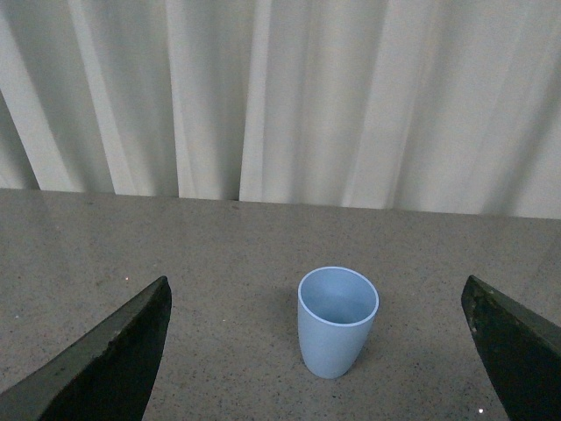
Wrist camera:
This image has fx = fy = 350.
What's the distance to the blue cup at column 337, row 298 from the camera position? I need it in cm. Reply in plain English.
The blue cup at column 337, row 298 is at a depth of 39.5 cm.
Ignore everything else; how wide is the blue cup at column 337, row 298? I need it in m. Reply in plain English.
The real width of the blue cup at column 337, row 298 is roughly 0.071 m.
